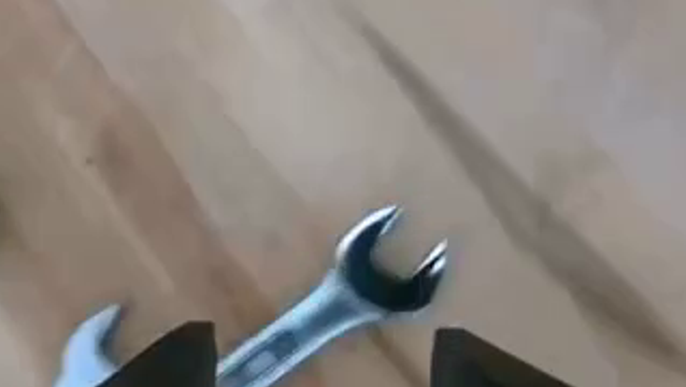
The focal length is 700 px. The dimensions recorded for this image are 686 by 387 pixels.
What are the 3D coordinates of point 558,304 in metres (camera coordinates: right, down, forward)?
(0.044, 0.023, 0.148)

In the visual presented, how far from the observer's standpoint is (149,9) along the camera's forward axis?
0.153 metres

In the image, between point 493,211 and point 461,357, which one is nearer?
point 461,357

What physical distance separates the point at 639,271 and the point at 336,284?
2.43 inches

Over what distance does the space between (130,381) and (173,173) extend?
79 mm

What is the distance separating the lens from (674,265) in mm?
149

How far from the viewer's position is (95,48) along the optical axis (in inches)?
6.02

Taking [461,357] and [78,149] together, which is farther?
[78,149]

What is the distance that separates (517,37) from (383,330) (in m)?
0.067

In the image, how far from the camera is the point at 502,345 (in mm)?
148

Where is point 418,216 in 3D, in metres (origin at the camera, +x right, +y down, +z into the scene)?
(0.015, 0.005, 0.150)

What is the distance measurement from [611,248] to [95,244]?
0.361 ft

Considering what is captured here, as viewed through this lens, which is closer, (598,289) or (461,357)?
(461,357)

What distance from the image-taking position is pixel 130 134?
152mm

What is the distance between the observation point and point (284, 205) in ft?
0.494

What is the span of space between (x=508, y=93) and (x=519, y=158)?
0.014 metres

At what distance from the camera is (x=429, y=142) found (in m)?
0.151

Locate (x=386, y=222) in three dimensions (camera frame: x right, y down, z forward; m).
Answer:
(0.009, 0.006, 0.150)

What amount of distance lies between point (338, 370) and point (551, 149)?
6.4 cm

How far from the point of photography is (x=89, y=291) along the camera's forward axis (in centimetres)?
15.0

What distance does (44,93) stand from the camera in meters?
0.153
